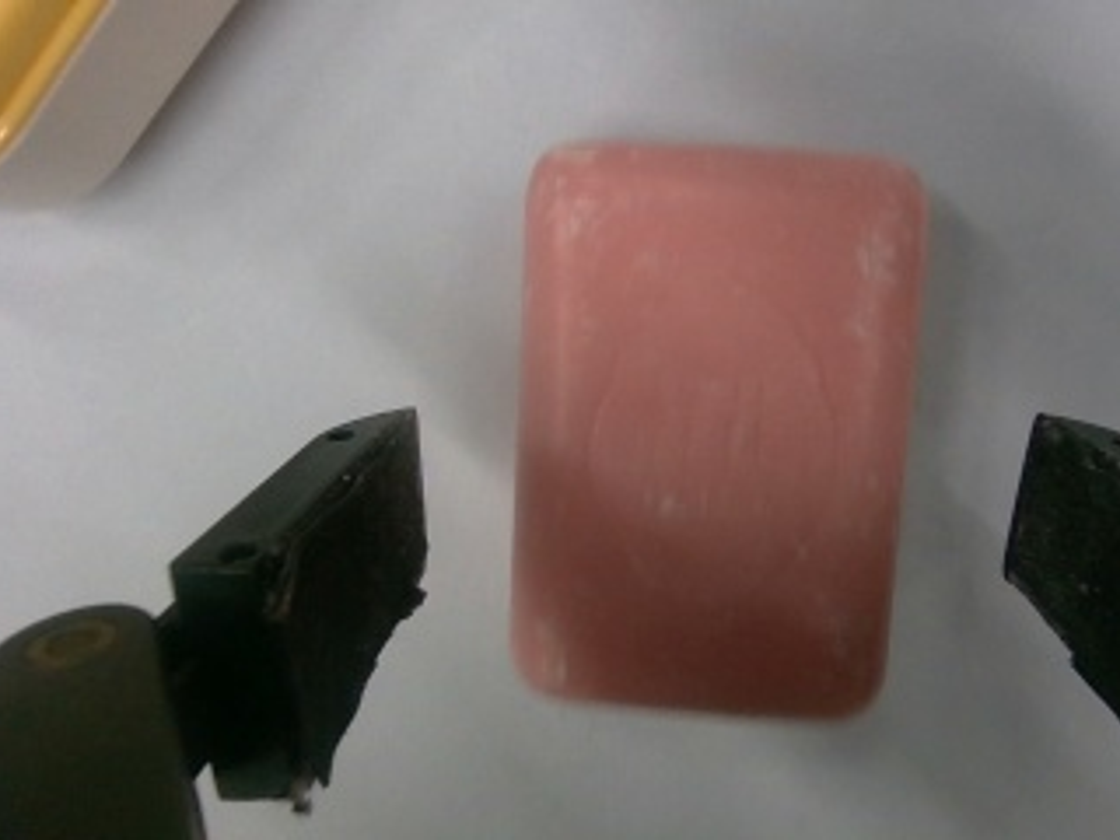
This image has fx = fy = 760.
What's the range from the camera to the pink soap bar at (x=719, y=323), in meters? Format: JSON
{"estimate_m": 0.099}
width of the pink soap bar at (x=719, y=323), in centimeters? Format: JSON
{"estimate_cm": 5.2}
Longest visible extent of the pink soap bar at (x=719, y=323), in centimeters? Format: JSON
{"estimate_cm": 7.6}
